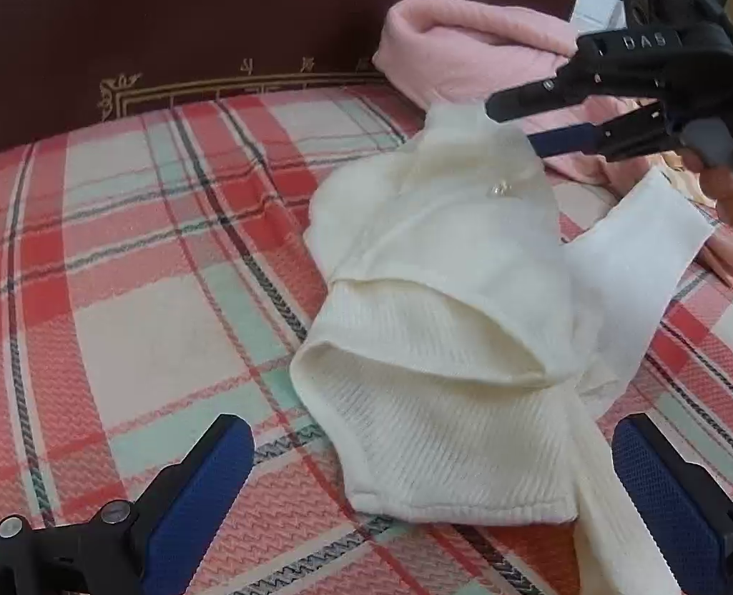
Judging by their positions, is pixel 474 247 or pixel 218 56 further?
pixel 218 56

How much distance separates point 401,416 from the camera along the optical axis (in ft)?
0.627

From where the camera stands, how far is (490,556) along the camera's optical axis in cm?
15.0

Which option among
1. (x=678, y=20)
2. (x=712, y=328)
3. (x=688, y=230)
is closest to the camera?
(x=678, y=20)

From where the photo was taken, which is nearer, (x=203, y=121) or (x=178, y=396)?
(x=178, y=396)

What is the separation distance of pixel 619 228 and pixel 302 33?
38.9 cm

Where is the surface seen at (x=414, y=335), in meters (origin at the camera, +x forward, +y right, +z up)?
(0.199, 0.022, -0.017)

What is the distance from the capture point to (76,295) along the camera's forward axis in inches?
8.35

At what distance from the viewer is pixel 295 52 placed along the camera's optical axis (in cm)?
43.8

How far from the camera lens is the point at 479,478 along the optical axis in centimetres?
17.1

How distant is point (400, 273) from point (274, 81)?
1.169 feet

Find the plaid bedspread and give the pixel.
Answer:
(38,290)

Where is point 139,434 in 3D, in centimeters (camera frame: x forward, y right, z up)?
(16.5, -9.8, -5.8)

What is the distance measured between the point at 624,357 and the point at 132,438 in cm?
27.6

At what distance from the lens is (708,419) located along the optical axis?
0.712ft

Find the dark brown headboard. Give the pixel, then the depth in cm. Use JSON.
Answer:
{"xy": [217, 4], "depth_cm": 35.4}

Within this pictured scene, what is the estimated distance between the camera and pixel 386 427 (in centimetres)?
18.7

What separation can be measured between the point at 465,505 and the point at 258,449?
88mm

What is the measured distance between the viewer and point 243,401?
0.186 metres
